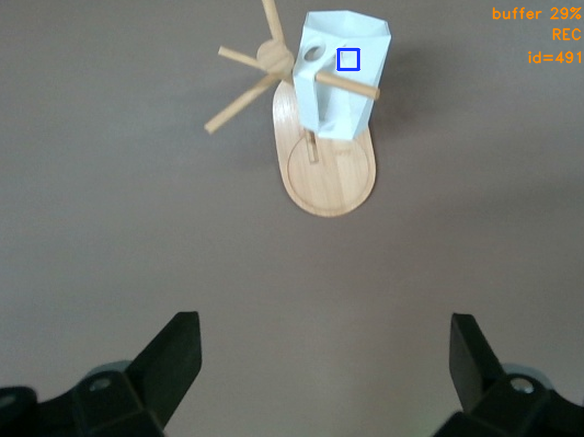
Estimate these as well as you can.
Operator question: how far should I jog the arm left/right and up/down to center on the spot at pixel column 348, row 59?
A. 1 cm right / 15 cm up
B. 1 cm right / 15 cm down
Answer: A. 1 cm right / 15 cm up
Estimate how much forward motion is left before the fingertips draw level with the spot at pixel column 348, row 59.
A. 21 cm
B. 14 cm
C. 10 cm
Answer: A. 21 cm
